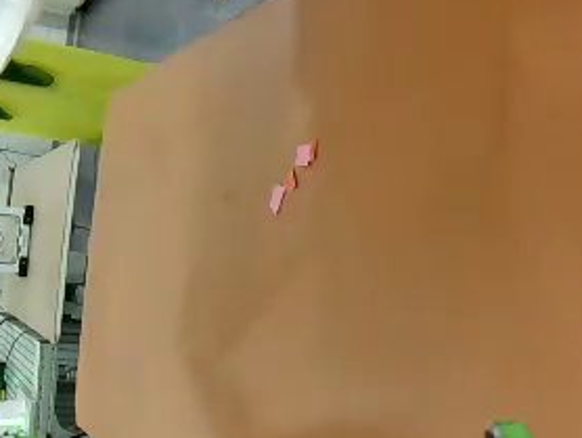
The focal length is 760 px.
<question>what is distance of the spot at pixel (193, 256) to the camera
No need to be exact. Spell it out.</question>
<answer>Ninety centimetres</answer>
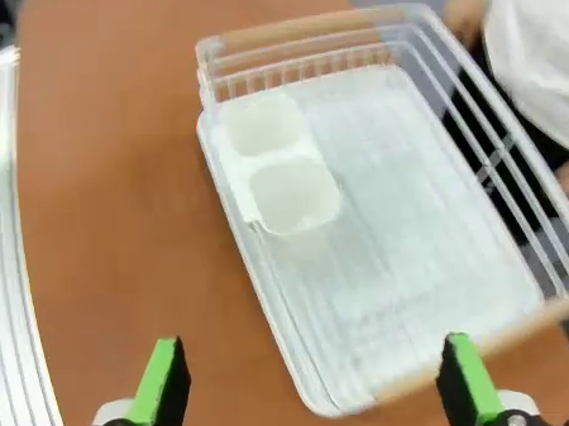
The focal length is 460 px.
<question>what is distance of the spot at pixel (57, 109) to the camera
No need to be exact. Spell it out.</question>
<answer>Sixty-four centimetres</answer>
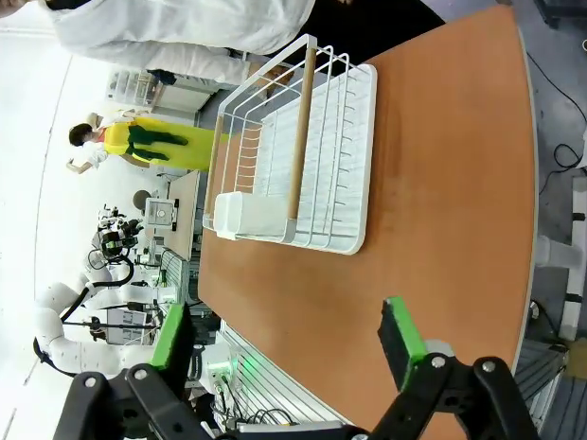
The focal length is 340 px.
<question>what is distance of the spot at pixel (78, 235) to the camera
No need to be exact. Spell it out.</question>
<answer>Three hundred fifty-one centimetres</answer>
